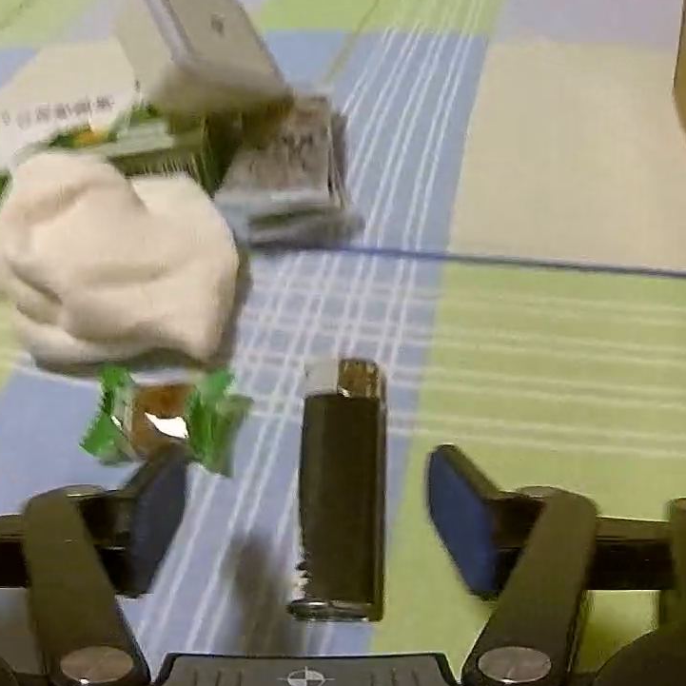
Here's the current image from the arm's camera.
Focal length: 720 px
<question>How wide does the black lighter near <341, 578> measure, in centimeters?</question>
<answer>2.2</answer>
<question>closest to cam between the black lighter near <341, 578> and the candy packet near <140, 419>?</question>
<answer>black lighter</answer>
